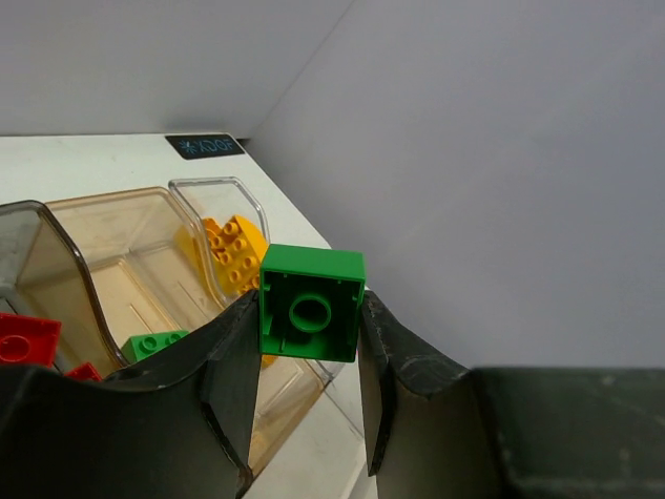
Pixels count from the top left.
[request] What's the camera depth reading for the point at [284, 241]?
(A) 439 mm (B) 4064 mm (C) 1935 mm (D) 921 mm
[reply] (A) 439 mm
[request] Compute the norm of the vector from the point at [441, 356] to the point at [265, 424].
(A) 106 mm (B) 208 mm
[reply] (B) 208 mm
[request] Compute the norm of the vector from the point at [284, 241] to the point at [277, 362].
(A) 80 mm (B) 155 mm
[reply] (B) 155 mm
